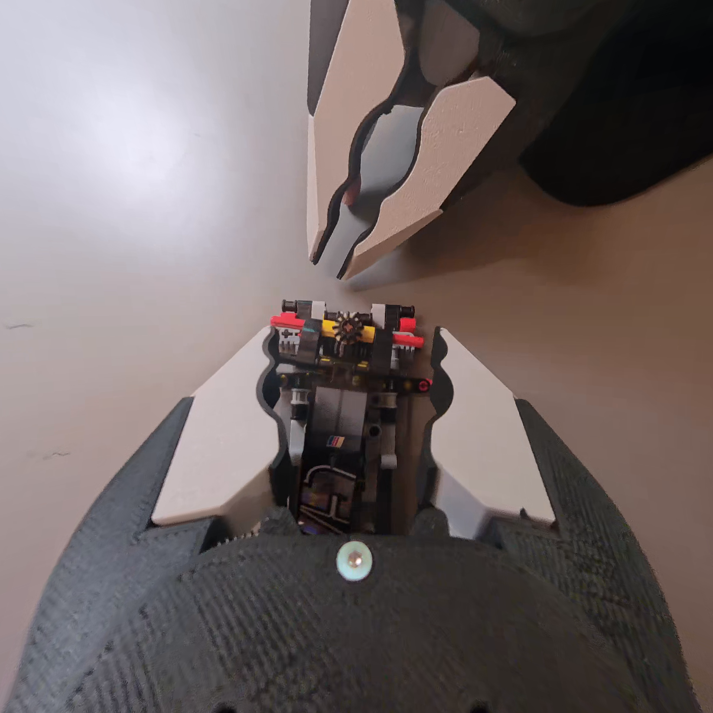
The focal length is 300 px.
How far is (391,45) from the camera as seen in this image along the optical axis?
10.2 cm

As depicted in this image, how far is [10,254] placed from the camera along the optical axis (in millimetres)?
179

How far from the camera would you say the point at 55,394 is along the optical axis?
0.576ft

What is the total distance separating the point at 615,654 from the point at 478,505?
0.03 m

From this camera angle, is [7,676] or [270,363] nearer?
[270,363]

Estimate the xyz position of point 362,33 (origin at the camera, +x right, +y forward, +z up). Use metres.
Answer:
(0.002, 0.102, 0.110)

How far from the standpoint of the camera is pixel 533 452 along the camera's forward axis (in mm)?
74

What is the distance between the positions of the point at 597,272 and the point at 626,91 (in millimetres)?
101

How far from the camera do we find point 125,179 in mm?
183

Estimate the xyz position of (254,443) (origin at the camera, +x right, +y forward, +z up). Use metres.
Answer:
(-0.026, 0.075, -0.022)

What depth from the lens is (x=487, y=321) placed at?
0.18 m

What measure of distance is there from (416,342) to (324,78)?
0.375 ft

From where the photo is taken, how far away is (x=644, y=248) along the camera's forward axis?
0.19 metres

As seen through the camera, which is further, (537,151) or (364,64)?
(537,151)

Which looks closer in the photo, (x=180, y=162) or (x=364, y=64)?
(x=364, y=64)

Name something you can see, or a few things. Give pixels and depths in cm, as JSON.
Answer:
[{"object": "half-built lego car", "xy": [349, 389], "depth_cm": 13.2}, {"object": "grey table", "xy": [116, 193], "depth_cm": 18.2}]

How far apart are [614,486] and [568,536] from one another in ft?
0.58

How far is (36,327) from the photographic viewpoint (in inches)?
6.97
